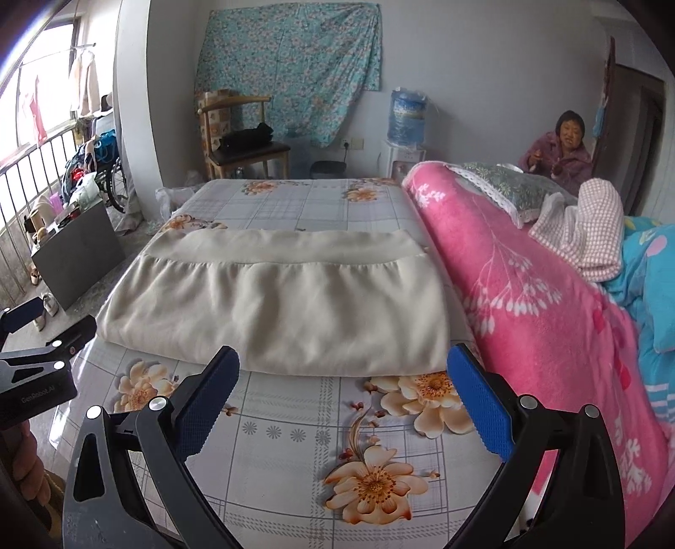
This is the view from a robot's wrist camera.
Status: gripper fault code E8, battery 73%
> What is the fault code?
The code is E8.
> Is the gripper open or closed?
The gripper is open.
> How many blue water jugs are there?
There is one blue water jug.
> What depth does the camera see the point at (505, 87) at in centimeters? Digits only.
133
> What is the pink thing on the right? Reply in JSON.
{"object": "blanket"}
